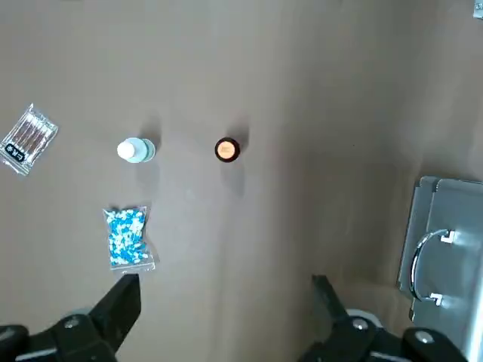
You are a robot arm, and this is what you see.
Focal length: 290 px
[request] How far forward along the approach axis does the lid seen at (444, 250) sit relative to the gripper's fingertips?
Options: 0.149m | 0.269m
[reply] 0.269m
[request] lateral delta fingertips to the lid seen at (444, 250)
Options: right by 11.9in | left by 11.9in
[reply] right by 11.9in
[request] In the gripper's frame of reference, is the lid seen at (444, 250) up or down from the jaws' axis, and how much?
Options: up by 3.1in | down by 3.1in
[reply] down by 3.1in
